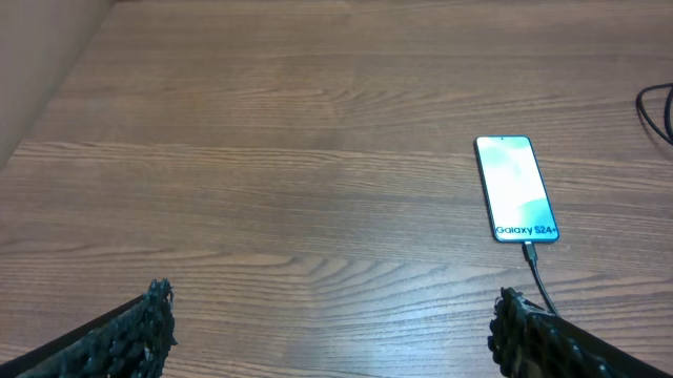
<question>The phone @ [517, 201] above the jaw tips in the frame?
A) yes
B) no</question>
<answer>A</answer>
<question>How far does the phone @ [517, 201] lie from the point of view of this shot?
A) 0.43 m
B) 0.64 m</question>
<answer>A</answer>
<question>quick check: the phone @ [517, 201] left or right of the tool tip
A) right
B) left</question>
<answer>A</answer>
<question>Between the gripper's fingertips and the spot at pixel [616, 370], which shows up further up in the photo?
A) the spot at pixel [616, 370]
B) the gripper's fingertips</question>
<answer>B</answer>
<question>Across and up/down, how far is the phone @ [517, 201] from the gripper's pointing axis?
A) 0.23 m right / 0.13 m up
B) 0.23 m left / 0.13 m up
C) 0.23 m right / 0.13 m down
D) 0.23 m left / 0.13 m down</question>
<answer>C</answer>
